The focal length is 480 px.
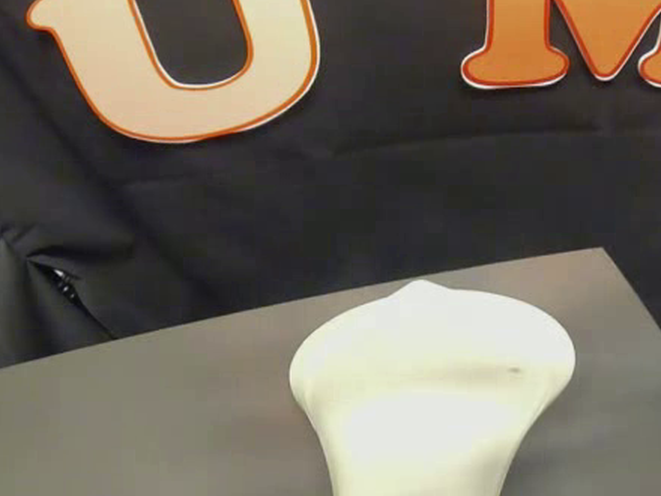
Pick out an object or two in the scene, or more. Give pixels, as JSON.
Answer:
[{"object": "white garment steamer", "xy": [424, 433]}]

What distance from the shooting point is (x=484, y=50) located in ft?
1.571

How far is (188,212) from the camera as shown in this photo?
2.314 feet

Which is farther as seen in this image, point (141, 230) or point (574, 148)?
point (141, 230)

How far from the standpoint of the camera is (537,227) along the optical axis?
0.599m

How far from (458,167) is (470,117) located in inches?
3.00

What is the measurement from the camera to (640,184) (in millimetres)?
520

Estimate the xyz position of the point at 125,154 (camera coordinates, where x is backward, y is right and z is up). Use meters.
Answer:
(-0.648, -0.299, 0.169)

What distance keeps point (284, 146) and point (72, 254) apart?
1.471 ft

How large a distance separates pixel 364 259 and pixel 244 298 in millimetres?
228

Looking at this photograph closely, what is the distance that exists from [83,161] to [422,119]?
49.2 centimetres

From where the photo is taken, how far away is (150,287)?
32.43 inches

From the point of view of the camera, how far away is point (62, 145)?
63.6 cm

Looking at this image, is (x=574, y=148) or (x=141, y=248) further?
(x=141, y=248)

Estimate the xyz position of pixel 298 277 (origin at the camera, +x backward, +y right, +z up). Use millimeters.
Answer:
(-740, -50, -50)

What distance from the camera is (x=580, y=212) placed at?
570 mm

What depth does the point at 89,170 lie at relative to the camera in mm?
673
